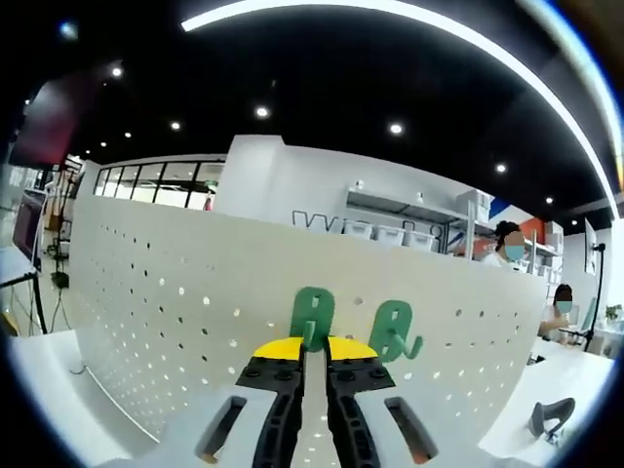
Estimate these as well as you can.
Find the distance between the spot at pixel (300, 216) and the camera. ~262.0 cm.
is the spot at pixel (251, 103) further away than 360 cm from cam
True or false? False.
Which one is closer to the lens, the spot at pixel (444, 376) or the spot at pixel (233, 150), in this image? The spot at pixel (444, 376).
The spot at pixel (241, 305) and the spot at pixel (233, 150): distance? ~290.3 cm.
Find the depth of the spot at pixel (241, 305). ~12.9 cm.
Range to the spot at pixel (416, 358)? ~11.5 cm.
